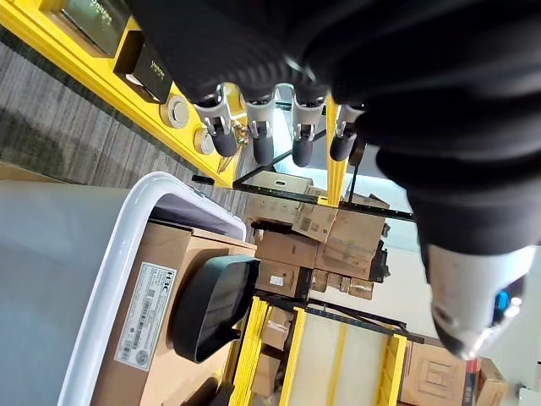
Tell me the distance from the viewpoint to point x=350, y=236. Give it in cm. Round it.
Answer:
166 cm.
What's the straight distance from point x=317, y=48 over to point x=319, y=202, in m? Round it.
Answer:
1.03 m.
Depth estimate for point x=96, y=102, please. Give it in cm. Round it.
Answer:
74 cm.
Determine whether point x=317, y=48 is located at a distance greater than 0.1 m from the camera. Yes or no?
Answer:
No.
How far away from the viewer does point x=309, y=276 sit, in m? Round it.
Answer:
2.01 m.
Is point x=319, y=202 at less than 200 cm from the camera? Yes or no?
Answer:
Yes.
